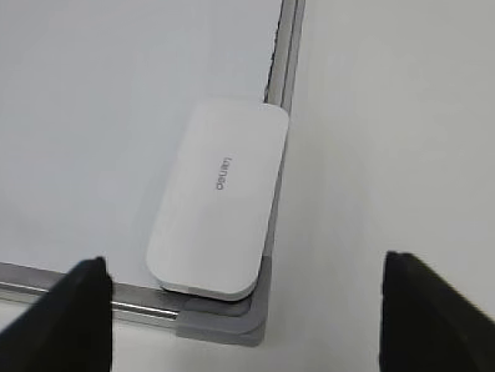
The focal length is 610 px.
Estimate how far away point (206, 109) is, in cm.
39.2
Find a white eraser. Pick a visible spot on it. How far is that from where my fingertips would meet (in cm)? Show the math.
Where the fingertips would meet: pixel (244, 296), depth ≈ 12.1 cm
White eraser: pixel (220, 197), depth ≈ 34.3 cm
Forward = object depth − fingertip depth = 34.3 − 12.1 = 22.2 cm
Right of the fingertips ≈ -1.6 cm
Down from the fingertips ≈ -0.9 cm
Total distance = √(forward² + right² + down²) = √(22.2² + (-1.6)² + (-0.9)²) = 22.3 cm
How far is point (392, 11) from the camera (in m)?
0.509
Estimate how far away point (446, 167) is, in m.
0.419
